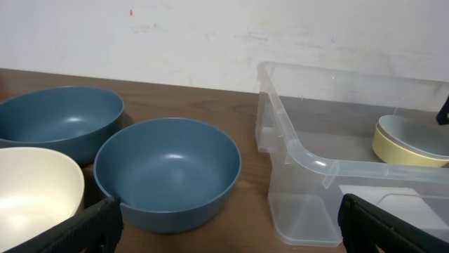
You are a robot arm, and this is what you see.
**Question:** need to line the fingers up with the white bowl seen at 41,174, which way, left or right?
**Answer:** It's left for the white bowl seen at 41,174.

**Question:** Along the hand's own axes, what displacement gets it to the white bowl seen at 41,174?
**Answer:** Move the gripper 0.211 meters left, 0.089 meters down and 0.135 meters forward.

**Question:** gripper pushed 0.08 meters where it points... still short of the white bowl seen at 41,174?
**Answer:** Yes.

